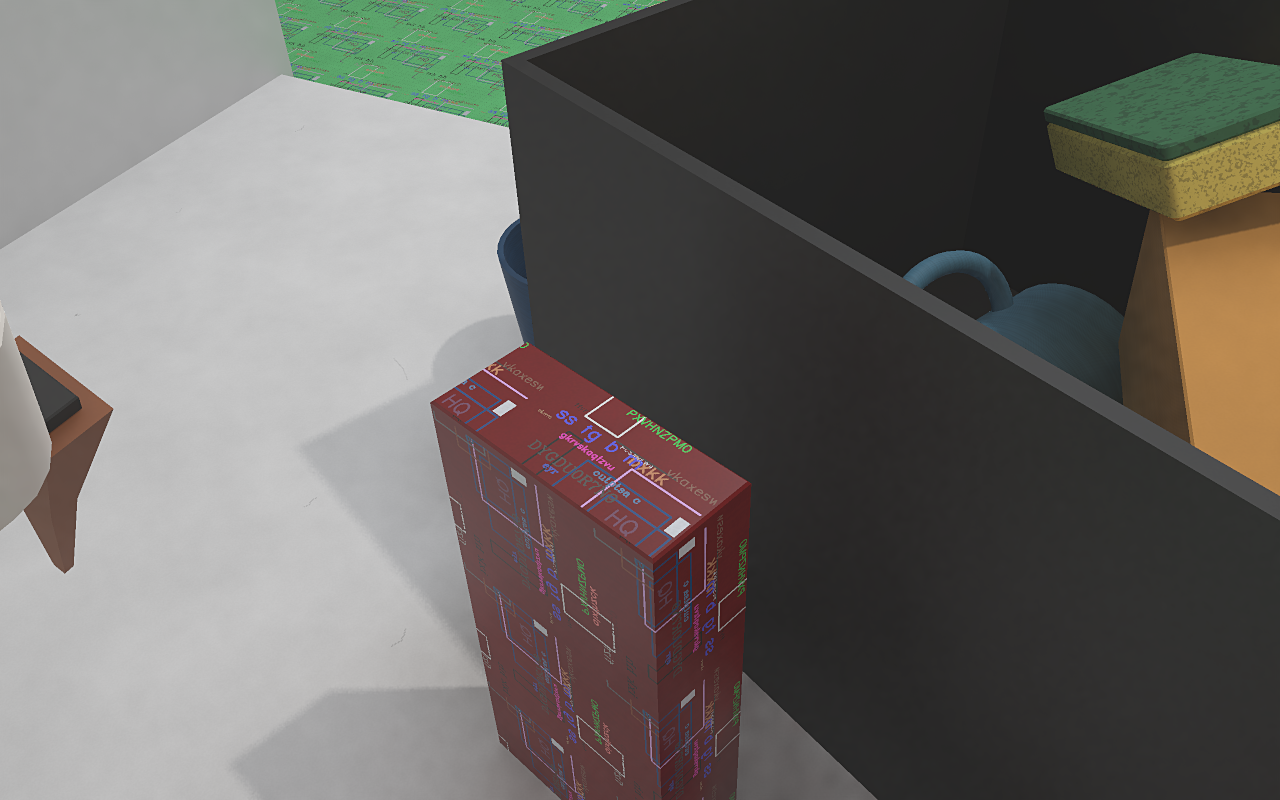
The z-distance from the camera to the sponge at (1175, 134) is 39.9 cm.
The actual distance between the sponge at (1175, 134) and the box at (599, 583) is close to 26.0 cm.
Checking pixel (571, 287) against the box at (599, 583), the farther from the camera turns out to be pixel (571, 287).
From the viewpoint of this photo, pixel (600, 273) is 41.8 cm away.
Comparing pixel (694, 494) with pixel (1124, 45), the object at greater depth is pixel (1124, 45).
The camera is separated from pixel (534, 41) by 241.0 cm.
